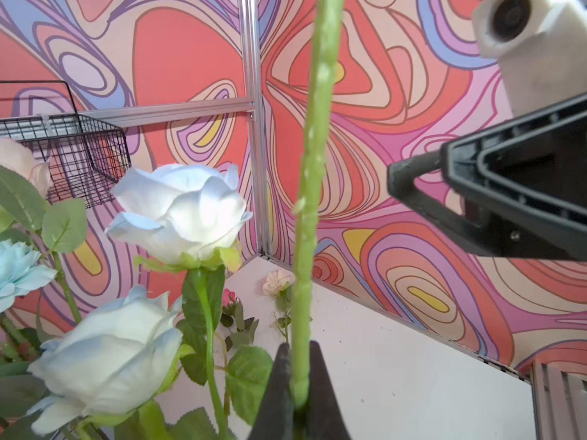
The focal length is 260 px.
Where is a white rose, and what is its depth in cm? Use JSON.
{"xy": [182, 203], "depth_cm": 12.0}
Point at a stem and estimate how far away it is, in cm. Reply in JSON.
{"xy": [326, 41], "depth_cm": 4.6}
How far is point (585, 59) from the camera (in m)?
0.127
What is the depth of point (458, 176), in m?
0.100
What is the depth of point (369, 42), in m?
0.516
